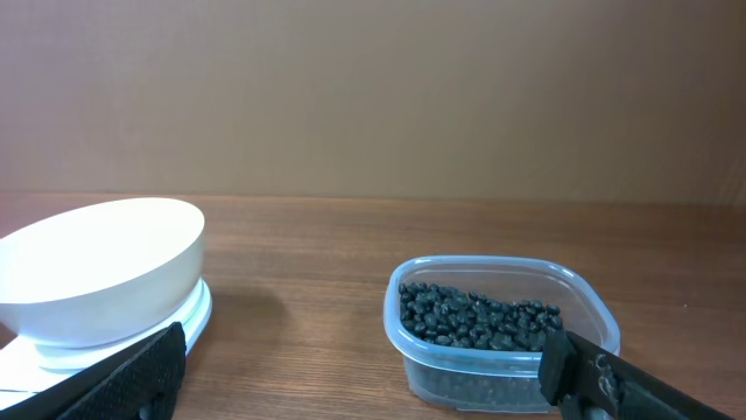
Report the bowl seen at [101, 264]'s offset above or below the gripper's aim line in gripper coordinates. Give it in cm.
down: 13.6 cm

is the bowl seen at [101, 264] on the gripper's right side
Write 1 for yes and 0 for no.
0

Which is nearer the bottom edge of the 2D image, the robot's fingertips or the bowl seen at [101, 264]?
the robot's fingertips

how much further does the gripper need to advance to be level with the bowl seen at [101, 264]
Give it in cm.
24.6 cm

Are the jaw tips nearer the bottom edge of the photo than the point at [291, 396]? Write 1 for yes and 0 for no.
0

